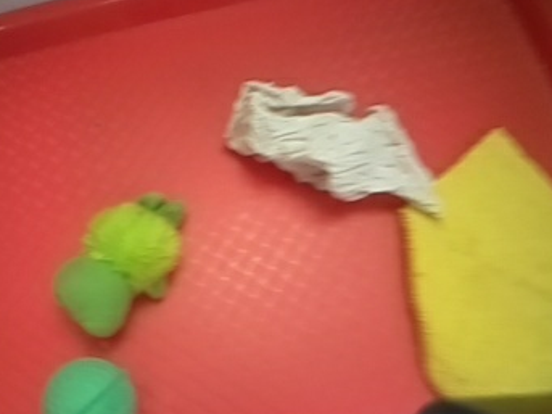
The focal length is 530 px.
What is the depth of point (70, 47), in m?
0.296
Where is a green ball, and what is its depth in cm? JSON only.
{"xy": [89, 398], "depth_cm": 21.4}
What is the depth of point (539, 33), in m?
0.288
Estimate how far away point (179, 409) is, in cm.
24.6
